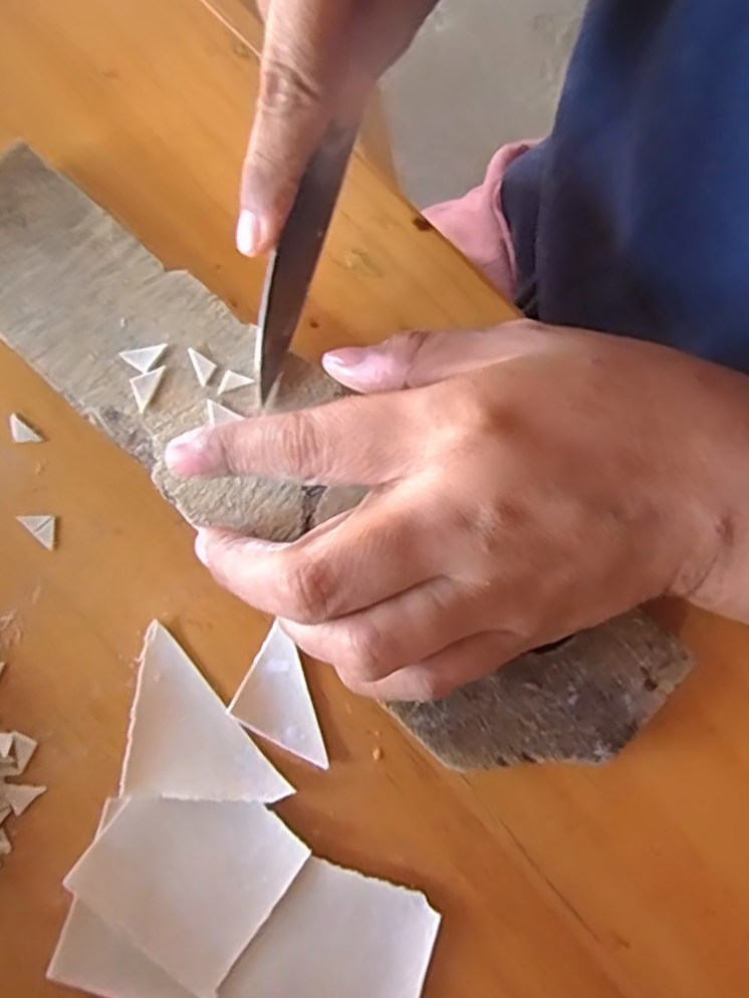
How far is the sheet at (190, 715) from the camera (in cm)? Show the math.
Edge pixels: (156, 621), (156, 797)
Actual size ~ 5.1 cm
Size in pixels = 797 - 621 = 176 px
Focal length ~ 720 px
Distance = focal length * actual size / size in pixels = 720 * 5.1 / 176 = 20.9 cm
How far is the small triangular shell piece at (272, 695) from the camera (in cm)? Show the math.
Edge pixels: (228, 707), (329, 762)
Actual size ~ 3.3 cm
Size in pixels = sqrt((329 - 228)**2 + (762 - 707)**2) = 115 px
Distance = focal length * actual size / size in pixels = 720 * 3.3 / 115 = 20.7 cm
